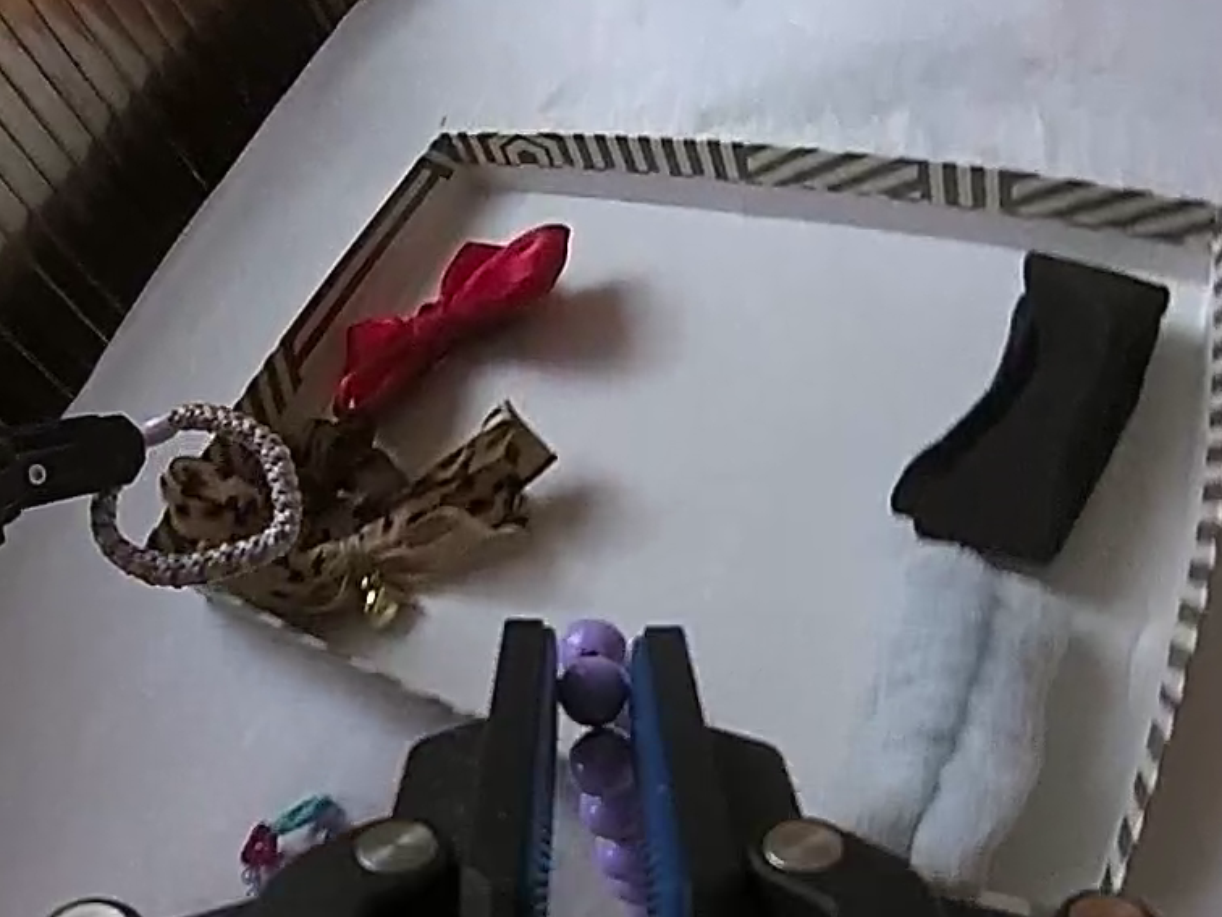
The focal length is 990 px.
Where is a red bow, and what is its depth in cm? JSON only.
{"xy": [490, 280], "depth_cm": 37.3}
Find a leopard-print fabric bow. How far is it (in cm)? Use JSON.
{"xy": [382, 529], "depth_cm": 32.6}
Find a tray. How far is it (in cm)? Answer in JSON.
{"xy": [760, 324], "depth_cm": 35.1}
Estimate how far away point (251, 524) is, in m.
0.31
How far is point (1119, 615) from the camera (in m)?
0.24
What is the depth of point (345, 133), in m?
0.53
